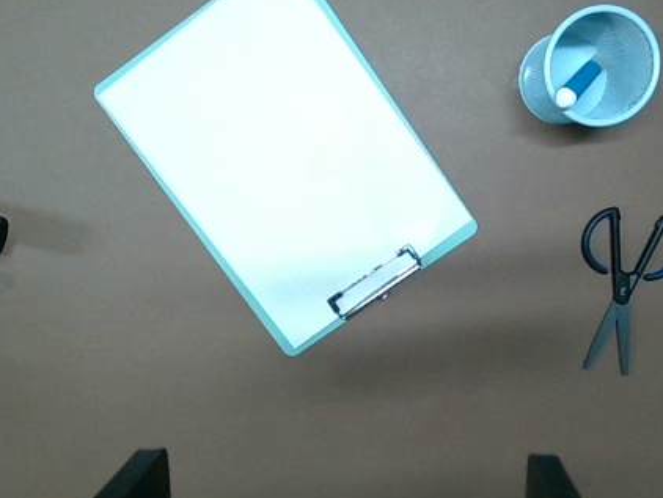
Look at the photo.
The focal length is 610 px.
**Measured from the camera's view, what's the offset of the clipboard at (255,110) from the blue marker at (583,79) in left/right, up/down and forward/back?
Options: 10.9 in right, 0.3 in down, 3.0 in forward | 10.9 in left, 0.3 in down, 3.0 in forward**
10.9 in left, 0.3 in down, 3.0 in forward

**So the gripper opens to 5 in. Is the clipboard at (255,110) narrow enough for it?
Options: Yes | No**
No

